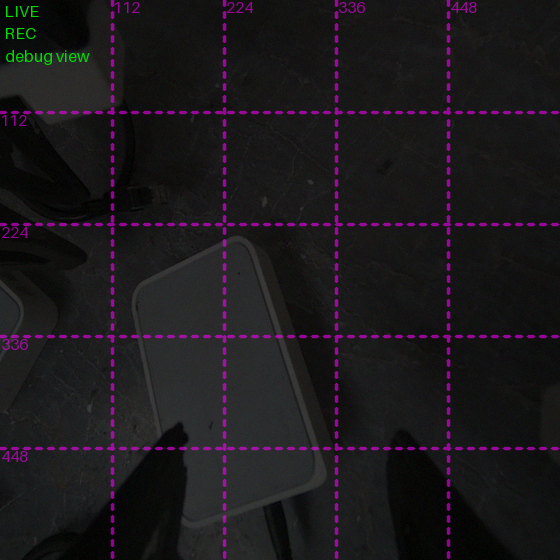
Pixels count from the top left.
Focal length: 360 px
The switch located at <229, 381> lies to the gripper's left.
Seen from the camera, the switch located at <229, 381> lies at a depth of 156 millimetres.
